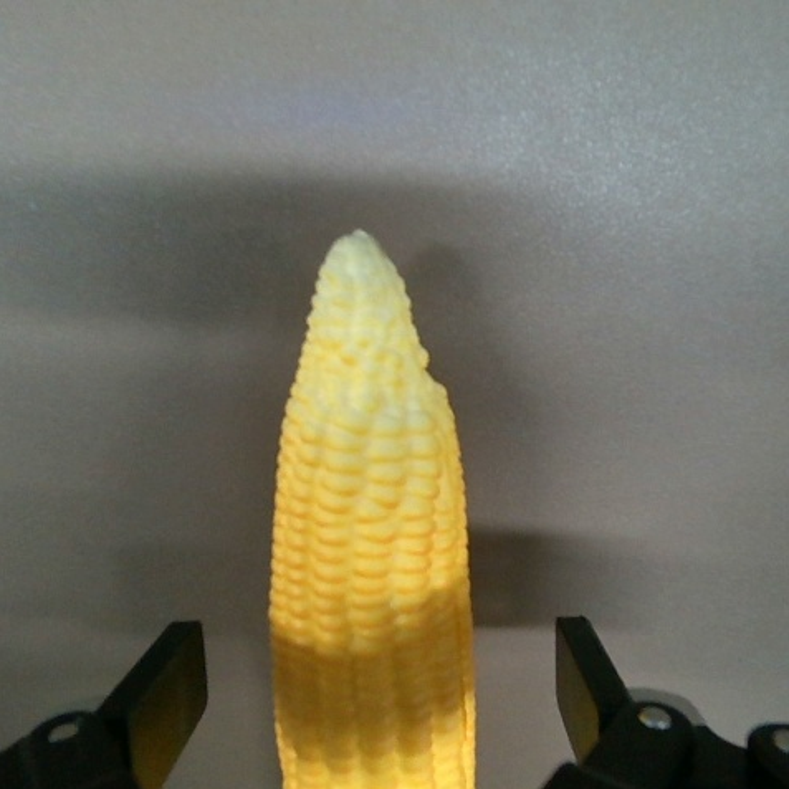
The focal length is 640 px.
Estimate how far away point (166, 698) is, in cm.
12.7
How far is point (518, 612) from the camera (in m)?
0.166
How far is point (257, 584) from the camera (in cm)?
16.6
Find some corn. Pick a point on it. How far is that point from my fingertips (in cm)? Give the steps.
Where the fingertips would meet: pixel (382, 632), depth ~ 16.4 cm
Corn: pixel (371, 602), depth ~ 12.1 cm
Ahead = object depth - fingertip depth = 12.1 - 16.4 = -4.3 cm
Right of the fingertips ~ 0.1 cm
Down from the fingertips ~ -2.1 cm
Straight-line distance = sqrt(ahead**2 + right**2 + down**2) = sqrt((-4.3)**2 + 0.1**2 + (-2.1)**2) = 4.8 cm
